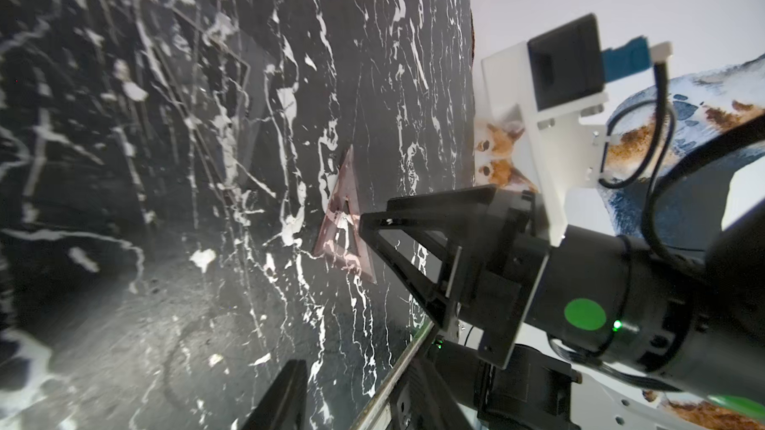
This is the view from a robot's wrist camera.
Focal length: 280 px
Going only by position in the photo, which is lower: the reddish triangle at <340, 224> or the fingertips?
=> The fingertips are lower in the photo.
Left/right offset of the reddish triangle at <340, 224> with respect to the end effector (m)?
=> About 0.016 meters left, I think.
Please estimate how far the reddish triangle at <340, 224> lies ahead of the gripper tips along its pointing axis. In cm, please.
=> Roughly 13.4 centimeters ahead of the tips.
